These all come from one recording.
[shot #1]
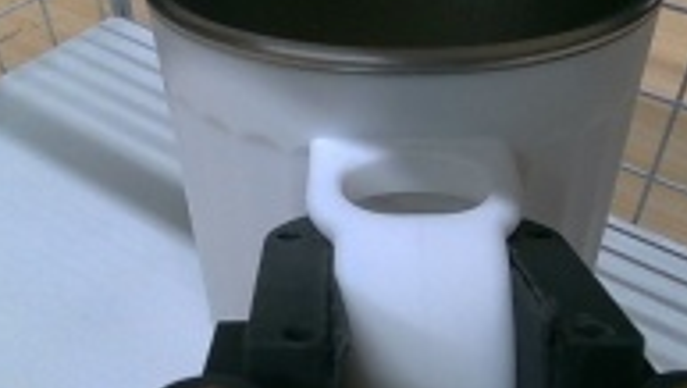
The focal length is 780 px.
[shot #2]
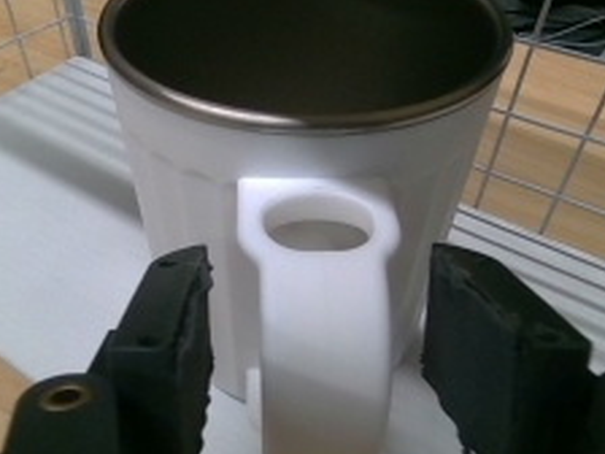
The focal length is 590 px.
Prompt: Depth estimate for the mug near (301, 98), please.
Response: 7.0 inches

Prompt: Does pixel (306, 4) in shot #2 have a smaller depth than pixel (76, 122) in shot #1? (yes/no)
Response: yes

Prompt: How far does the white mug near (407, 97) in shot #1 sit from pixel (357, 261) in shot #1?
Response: 0.9 inches

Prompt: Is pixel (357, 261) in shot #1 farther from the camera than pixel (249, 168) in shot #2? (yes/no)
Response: no

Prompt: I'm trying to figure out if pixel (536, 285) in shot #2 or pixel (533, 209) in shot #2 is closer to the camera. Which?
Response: pixel (536, 285) in shot #2

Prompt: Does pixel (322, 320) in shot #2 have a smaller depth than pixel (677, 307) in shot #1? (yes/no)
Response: yes

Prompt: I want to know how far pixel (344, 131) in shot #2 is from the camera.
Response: 4.0 inches

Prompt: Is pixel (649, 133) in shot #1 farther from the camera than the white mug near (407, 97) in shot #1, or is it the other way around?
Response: pixel (649, 133) in shot #1

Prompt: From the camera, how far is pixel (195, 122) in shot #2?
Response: 4.1 inches

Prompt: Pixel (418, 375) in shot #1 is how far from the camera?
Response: 3.0 inches

